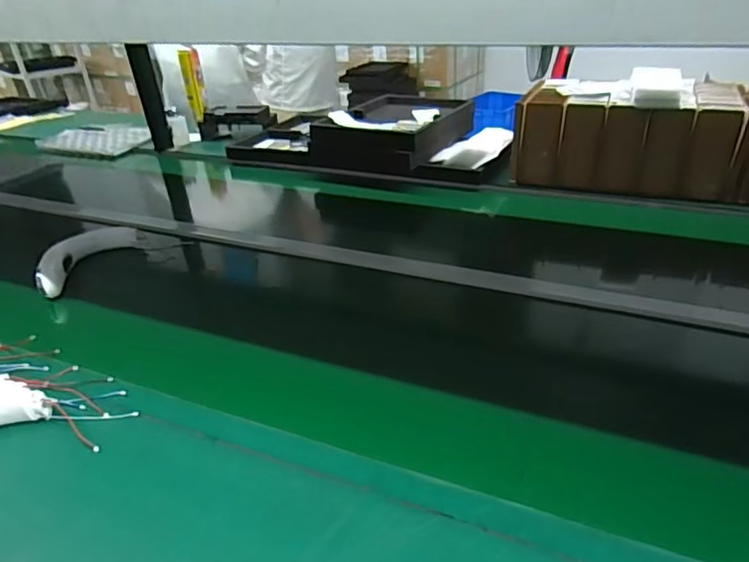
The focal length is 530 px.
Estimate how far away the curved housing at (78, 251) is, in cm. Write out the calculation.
Opposite edges: (37, 288), (133, 228)
Physical span ≈ 20.8 cm
Span in the image = √((133 - 37)² + (288 - 228)²) = 113 px
Depth = focal length × physical span / span in the image = 530 × 20.8 / 113 = 97.6 cm
